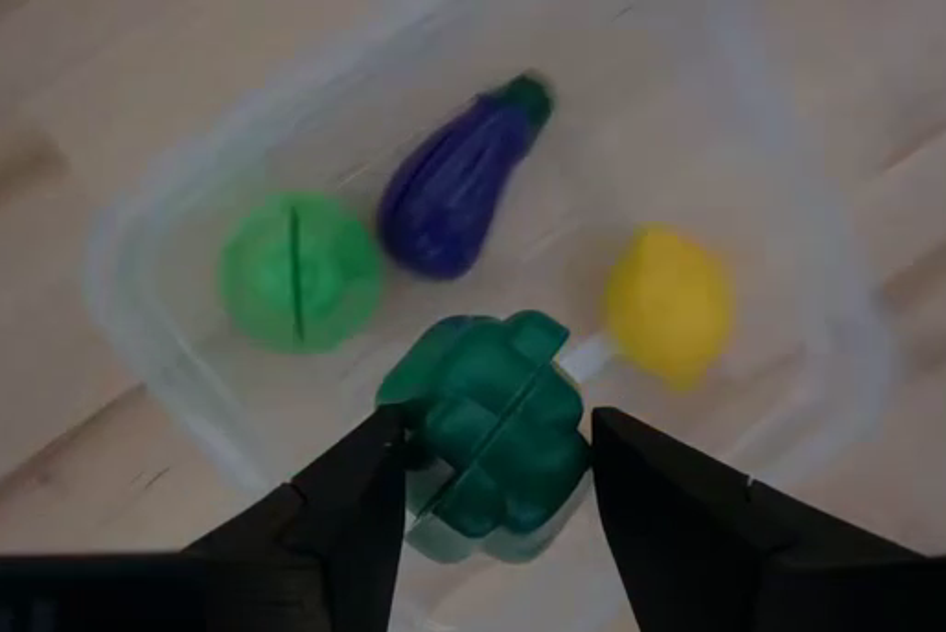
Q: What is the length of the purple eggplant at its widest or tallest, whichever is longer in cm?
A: Lengthwise, the purple eggplant comes in at around 6.5 cm.
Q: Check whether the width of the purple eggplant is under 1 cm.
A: Nope.
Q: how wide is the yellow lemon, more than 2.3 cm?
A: Yep.
